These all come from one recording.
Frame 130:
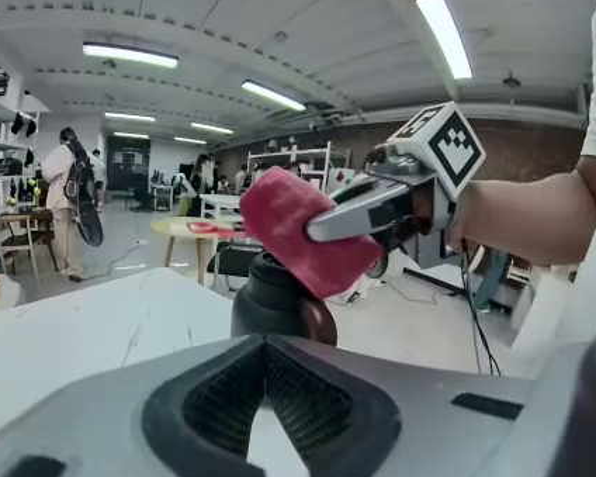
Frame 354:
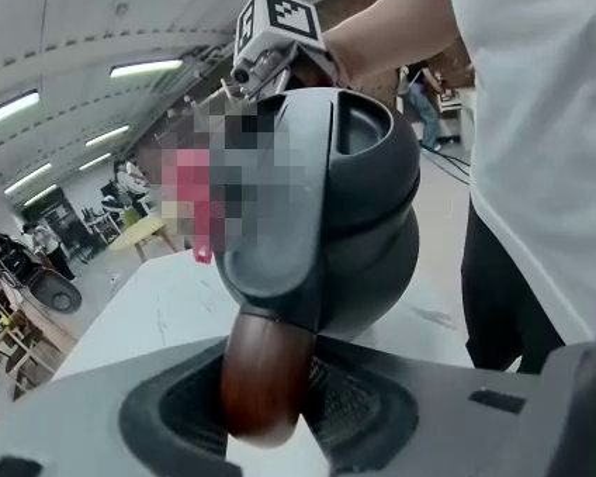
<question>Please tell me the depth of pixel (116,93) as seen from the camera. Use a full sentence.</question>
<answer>The distance between the lens and pixel (116,93) is 9 feet.</answer>
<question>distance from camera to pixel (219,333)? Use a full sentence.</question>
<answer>Looking through the camera, pixel (219,333) is about 1 foot away.</answer>
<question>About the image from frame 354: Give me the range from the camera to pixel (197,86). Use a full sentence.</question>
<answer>Seen from the camera, pixel (197,86) lies at a depth of 12 feet.</answer>
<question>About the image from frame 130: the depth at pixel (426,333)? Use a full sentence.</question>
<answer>Relative to the camera, pixel (426,333) sits at a depth of 6 feet.</answer>
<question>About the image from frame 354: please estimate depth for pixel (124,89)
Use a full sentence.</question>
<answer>The camera is separated from pixel (124,89) by 9 feet.</answer>
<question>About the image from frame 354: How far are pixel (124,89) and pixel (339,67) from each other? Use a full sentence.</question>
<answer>Measured point to point, pixel (124,89) and pixel (339,67) are 17 feet apart.</answer>
